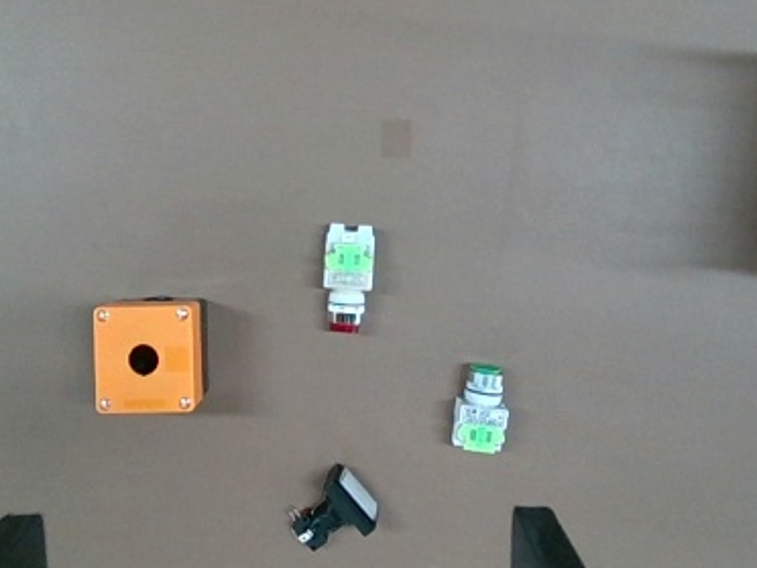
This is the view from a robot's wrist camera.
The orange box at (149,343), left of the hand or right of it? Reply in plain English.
Pretty sure it's left.

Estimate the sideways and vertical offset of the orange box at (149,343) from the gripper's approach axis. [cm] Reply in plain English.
Move 12.2 cm to the left and 5.3 cm down.

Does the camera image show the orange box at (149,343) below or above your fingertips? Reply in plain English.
In the camera image, the orange box at (149,343) is above the fingertips.

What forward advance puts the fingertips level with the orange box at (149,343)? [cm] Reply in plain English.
Roughly 39.6 cm ahead of the tips.

